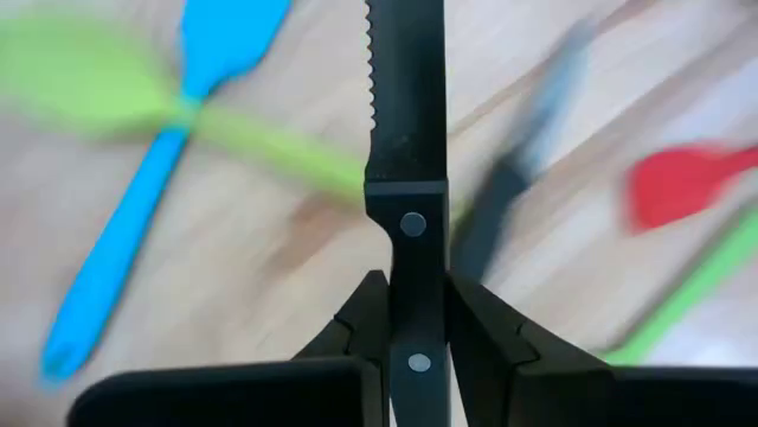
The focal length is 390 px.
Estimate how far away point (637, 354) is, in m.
0.205
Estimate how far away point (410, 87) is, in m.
0.084
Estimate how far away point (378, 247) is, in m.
0.183
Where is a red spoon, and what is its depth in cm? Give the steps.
Pixel: (678, 179)
Edges: (681, 148), (703, 209)
Apparent span = √((703 - 681)² + (209 - 148)²) = 65 px
Actual span ≈ 3.6 cm
Distance from the camera = focal length · actual span / apparent span = 390 · 3.6 / 65 = 21.6 cm
